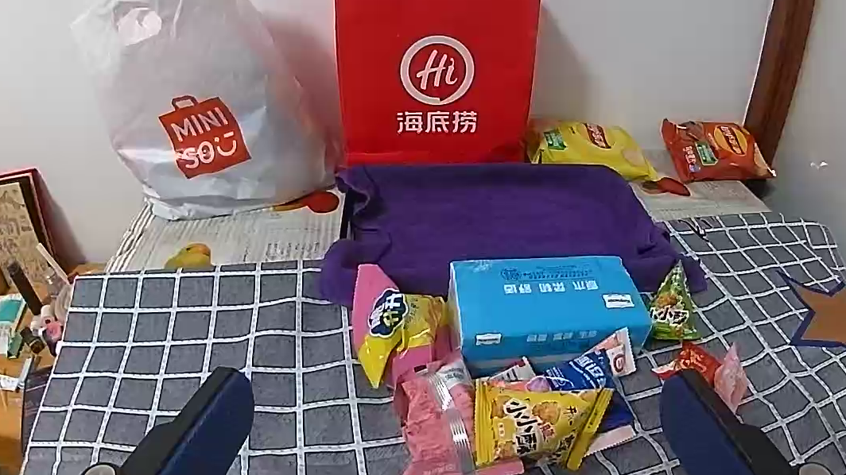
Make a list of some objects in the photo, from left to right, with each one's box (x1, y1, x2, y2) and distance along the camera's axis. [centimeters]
1. purple towel: [320, 164, 678, 307]; 55.0 cm
2. pink snack bag: [351, 264, 452, 423]; 37.8 cm
3. yellow snack bag: [356, 288, 445, 387]; 34.6 cm
4. blue tissue box: [448, 256, 651, 376]; 36.6 cm
5. yellow snack bag: [475, 379, 613, 469]; 27.9 cm
6. yellow snack bag: [527, 120, 662, 181]; 63.8 cm
7. blue snack bag: [539, 350, 634, 432]; 33.0 cm
8. green snack bag: [650, 262, 700, 341]; 40.5 cm
9. red snack bag: [655, 341, 721, 386]; 37.5 cm
10. red snack bag: [662, 119, 774, 183]; 67.9 cm
11. pink snack bag: [713, 343, 748, 411]; 32.8 cm

